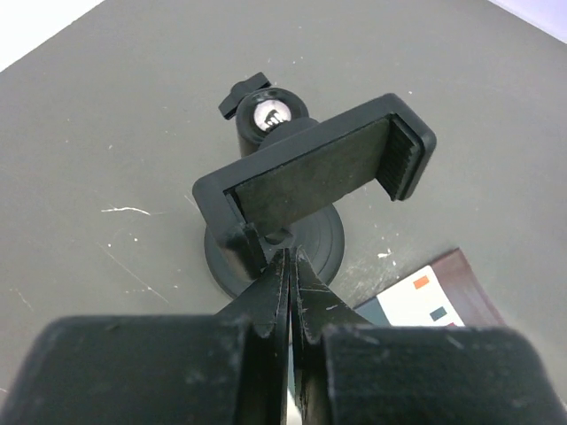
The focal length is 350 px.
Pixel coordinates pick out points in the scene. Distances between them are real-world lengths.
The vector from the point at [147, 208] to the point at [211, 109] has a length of 4in.
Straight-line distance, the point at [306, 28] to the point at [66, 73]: 10in.
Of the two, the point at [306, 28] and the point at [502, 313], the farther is the point at [306, 28].
